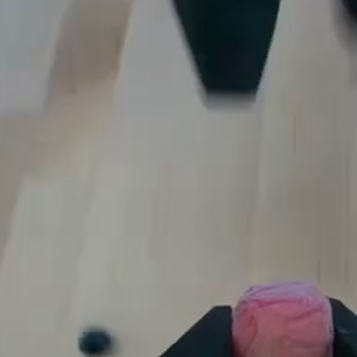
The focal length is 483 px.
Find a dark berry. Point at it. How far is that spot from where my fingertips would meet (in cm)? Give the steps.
Where the fingertips would meet: at (269, 330), depth ≈ 11.0 cm
Dark berry: at (97, 341), depth ≈ 22.8 cm
Forward = object depth − fingertip depth = 22.8 − 11.0 = 11.8 cm
Right of the fingertips ≈ -7.0 cm
Down from the fingertips ≈ 2.6 cm
Total distance = √(forward² + right² + down²) = √(11.8² + (-7.0)² + 2.6²) = 14.0 cm
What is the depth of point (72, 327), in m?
0.23
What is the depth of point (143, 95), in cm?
26.8
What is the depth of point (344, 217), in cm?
22.7
